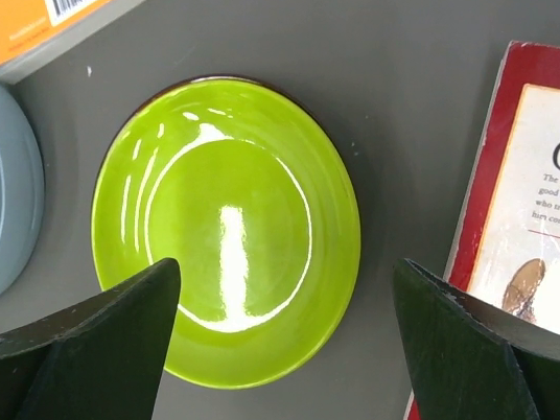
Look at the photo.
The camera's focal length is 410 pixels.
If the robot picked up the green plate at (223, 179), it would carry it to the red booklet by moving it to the right in the frame.
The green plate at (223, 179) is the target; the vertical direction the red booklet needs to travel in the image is up.
